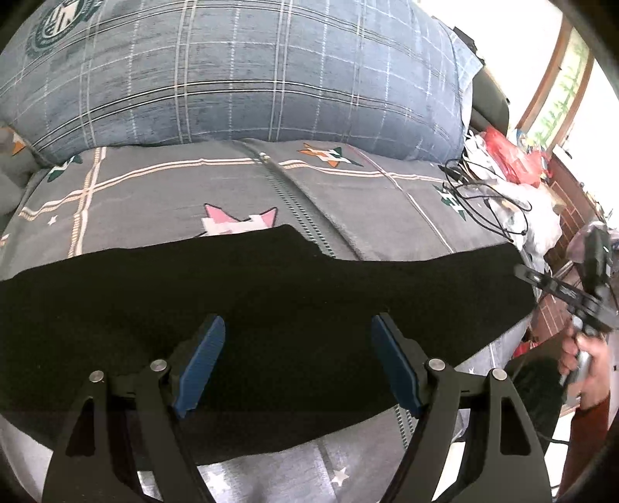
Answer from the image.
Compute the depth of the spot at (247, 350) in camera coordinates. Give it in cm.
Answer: 12.7 centimetres
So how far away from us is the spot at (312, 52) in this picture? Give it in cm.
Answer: 29.4 centimetres
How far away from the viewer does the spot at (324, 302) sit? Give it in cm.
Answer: 14.7 centimetres
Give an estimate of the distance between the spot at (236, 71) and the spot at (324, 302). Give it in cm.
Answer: 34.6 centimetres
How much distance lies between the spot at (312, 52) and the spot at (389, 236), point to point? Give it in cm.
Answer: 32.9 centimetres
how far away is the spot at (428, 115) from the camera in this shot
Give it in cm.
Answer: 46.5 centimetres
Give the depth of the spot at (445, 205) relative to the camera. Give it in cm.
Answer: 36.8 centimetres
